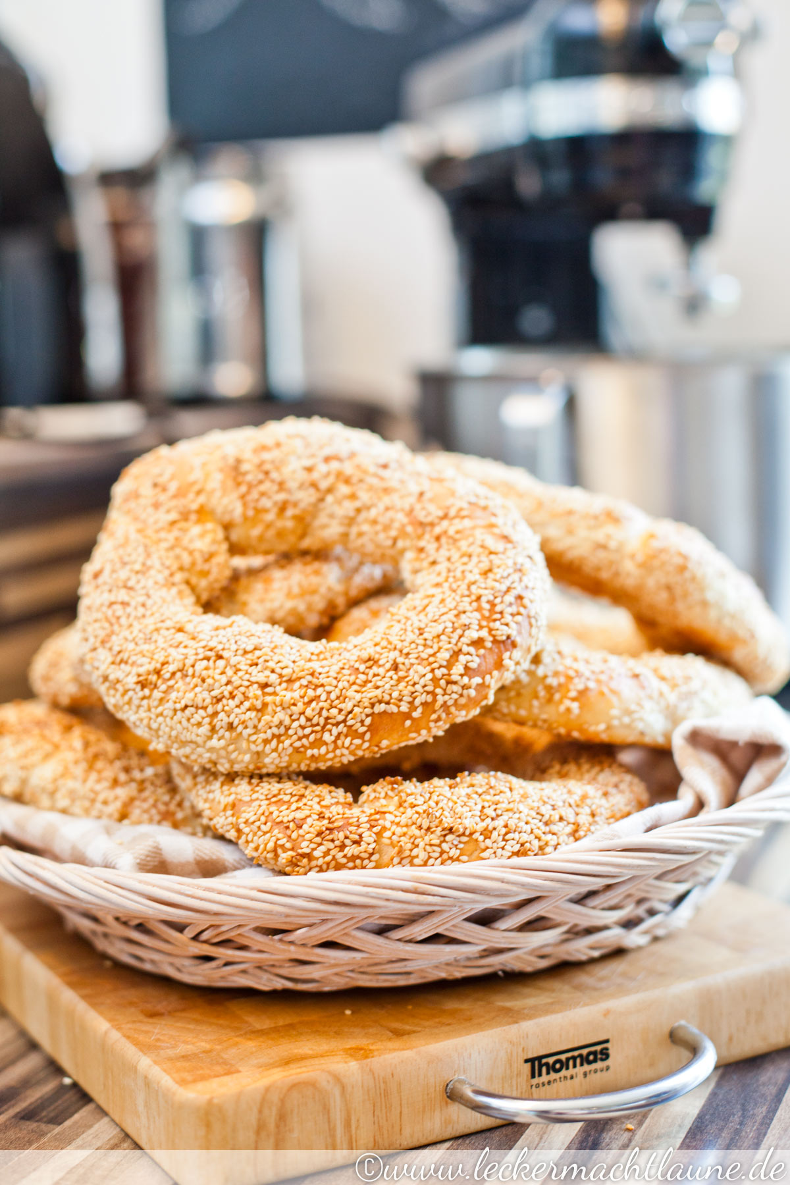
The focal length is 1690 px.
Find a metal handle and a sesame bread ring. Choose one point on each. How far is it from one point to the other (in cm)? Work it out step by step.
Metal handle: at (596, 1101), depth ≈ 55.9 cm
Sesame bread ring: at (404, 819), depth ≈ 59.0 cm
Difference in the image plane ≈ 10.9 cm
Depth difference = 59.0 - 55.9 = 3.1 cm
Distance = √(difference in the image plane² + depth difference²) = √(10.9² + 3.1²) = 11.3 cm
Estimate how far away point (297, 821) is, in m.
0.588
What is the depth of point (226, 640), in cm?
61.1
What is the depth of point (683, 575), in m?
0.688
